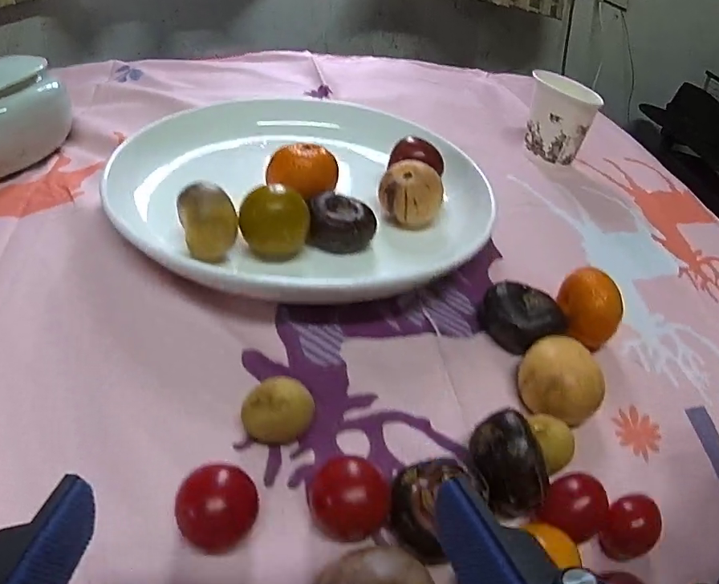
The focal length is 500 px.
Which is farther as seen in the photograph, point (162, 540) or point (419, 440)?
point (419, 440)

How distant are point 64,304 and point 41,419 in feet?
0.244

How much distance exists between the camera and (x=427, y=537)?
159 millimetres

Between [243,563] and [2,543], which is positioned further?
[243,563]

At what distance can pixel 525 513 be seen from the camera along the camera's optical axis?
0.562 ft

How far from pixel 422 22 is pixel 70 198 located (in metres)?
0.962

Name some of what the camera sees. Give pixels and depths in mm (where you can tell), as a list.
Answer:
- pink cloth (22, 399): 180 mm
- white plate (464, 238)

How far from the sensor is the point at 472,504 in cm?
10.1

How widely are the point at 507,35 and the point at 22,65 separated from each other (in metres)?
1.072

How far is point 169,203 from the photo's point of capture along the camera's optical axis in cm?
30.3

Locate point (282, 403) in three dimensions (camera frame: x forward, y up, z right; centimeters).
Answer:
(18.4, -4.3, -2.9)

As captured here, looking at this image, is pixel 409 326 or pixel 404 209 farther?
pixel 404 209

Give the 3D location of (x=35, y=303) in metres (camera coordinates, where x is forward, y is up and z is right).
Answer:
(0.224, -0.003, -0.173)

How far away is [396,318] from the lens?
260mm

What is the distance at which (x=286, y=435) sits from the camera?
7.35 inches

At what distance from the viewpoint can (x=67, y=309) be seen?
226 mm

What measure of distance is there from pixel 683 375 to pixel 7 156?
0.513 meters

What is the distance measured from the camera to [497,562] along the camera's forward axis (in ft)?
0.268
